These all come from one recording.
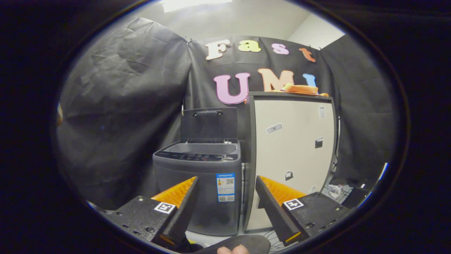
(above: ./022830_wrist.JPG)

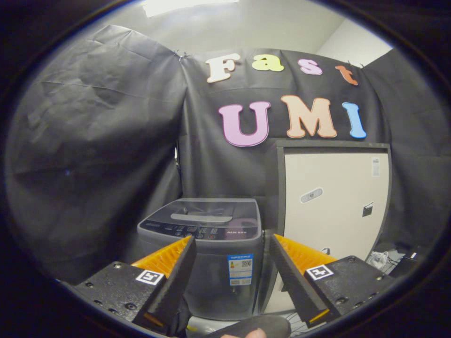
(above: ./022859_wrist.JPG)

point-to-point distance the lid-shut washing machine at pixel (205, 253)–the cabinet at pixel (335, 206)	310 millimetres
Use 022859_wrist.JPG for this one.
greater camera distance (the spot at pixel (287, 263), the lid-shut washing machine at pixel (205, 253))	The lid-shut washing machine at pixel (205, 253)
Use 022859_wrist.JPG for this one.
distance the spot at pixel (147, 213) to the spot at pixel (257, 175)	454 millimetres
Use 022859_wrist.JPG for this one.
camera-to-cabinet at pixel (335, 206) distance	273 millimetres
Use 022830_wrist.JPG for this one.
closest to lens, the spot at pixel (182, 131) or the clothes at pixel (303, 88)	The clothes at pixel (303, 88)
